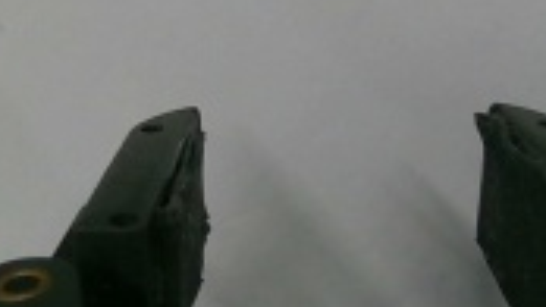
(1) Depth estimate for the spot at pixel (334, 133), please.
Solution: 5.0 inches
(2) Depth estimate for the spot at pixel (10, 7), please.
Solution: 5.8 inches
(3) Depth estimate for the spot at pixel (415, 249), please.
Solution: 4.5 inches
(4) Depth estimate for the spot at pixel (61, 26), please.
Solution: 5.7 inches
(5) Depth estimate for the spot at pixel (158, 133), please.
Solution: 3.6 inches
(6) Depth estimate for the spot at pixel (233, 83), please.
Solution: 5.3 inches
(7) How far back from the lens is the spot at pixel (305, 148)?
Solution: 4.9 inches
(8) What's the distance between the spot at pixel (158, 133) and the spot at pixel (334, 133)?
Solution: 1.7 inches
